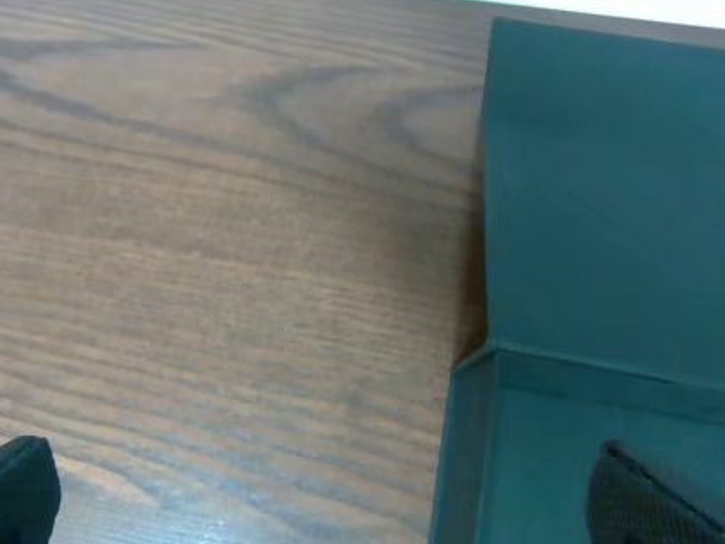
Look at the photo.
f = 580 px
[INFO] camera proximity pixel (x=192, y=121) vs pixel (x=29, y=448): Pixel (x=29, y=448)
[INFO] straight-line distance pixel (x=27, y=280) to pixel (x=640, y=502): 348 millimetres
[INFO] pixel (x=457, y=363) distance to camera: 330 millimetres
[INFO] pixel (x=640, y=502) vs pixel (x=27, y=280) farther: Pixel (x=27, y=280)
[INFO] distance pixel (x=29, y=448) to pixel (x=324, y=166): 294 millimetres
[INFO] pixel (x=324, y=166) distance from viewpoint: 362 millimetres
[INFO] pixel (x=363, y=288) depth: 341 millimetres
